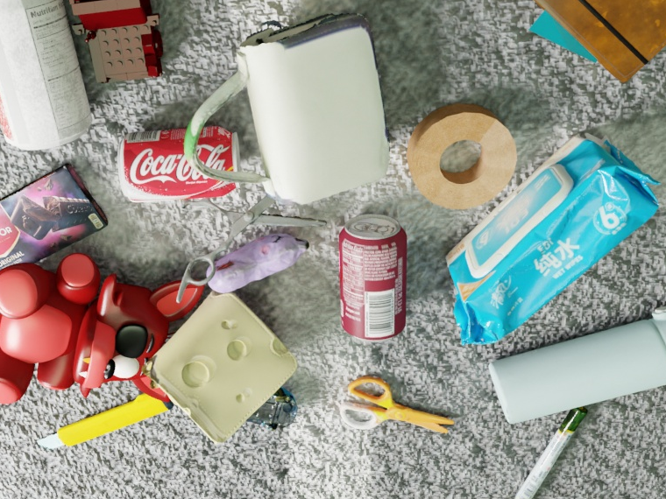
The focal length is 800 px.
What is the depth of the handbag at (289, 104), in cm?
68.4
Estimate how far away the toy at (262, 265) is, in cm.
76.7
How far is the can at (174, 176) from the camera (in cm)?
72.9
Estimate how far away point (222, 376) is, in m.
0.745
